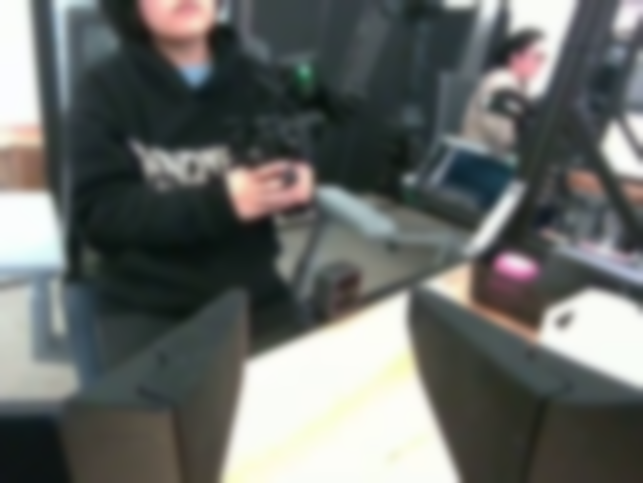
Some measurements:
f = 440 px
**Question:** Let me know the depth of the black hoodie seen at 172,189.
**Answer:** About 58 cm.

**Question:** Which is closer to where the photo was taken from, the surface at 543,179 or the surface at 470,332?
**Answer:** The surface at 470,332 is nearer the lens.

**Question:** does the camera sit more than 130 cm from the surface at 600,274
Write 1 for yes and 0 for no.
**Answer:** 0

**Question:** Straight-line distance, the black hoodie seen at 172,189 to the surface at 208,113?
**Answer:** It comes to 12 cm.

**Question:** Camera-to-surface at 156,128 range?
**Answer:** 58 cm or so.

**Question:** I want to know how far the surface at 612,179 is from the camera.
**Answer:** 64 cm from the camera.

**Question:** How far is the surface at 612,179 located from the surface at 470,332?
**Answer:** Around 69 cm, point to point.

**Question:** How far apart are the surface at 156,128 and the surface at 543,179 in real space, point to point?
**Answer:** roughly 60 cm

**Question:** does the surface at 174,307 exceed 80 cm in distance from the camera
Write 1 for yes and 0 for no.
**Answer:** 0

